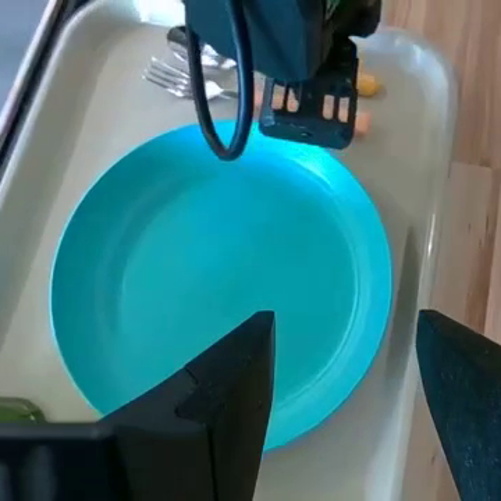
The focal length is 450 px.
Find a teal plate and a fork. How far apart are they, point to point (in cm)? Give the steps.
Teal plate: pixel (206, 241), depth ≈ 36.5 cm
Fork: pixel (163, 75), depth ≈ 41.1 cm
Gap across the image ≈ 16.1 cm
Depth gap = 41.1 - 36.5 = 4.6 cm
Distance = √(gap across the image² + depth gap²) = √(16.1² + 4.6²) = 16.7 cm
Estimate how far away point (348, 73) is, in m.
0.26
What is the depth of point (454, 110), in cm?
37.9
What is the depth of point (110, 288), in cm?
35.2
